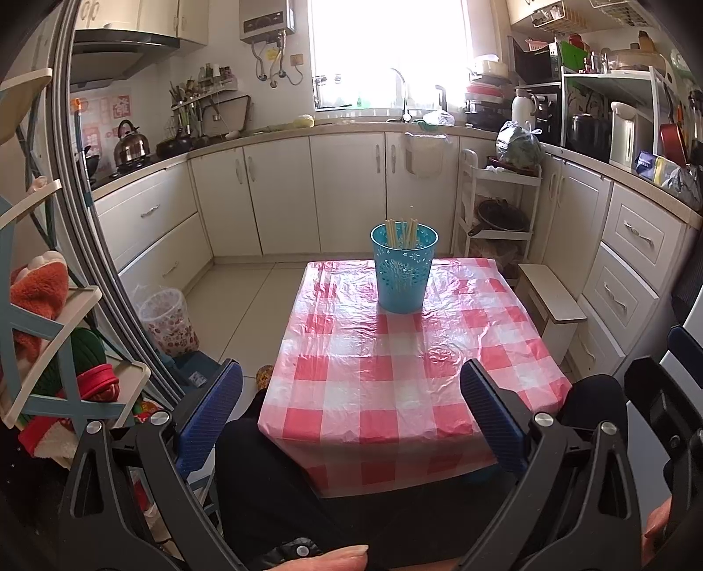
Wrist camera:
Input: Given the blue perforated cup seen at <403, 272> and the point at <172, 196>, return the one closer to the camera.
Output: Should be the blue perforated cup seen at <403, 272>.
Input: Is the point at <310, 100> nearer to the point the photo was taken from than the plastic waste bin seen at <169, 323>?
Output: no
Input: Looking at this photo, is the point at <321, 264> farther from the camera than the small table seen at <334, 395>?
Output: yes
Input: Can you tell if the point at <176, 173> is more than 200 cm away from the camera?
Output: no
